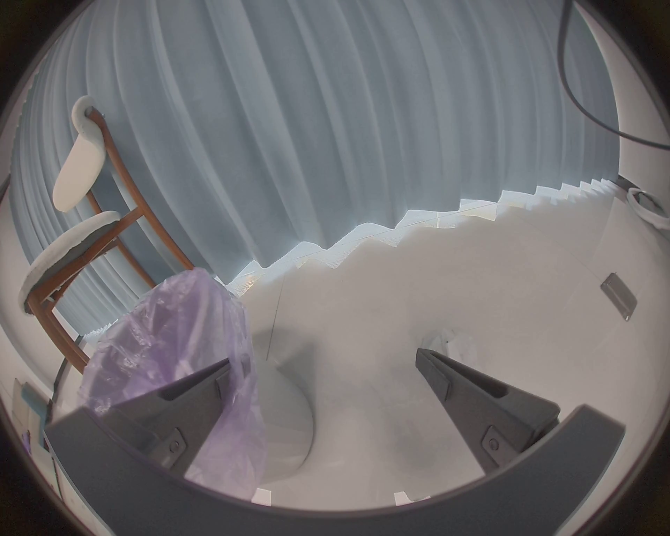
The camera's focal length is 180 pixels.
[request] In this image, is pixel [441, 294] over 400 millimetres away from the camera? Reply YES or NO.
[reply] NO.
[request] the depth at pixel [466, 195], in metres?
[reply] Around 0.464 metres.
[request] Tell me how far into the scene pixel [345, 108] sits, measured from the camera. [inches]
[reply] Around 14.1 inches.
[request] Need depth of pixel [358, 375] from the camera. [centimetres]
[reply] Around 26.1 centimetres.
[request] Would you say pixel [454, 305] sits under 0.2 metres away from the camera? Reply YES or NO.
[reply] NO.
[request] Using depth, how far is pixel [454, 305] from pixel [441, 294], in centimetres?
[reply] Around 3.5 centimetres.
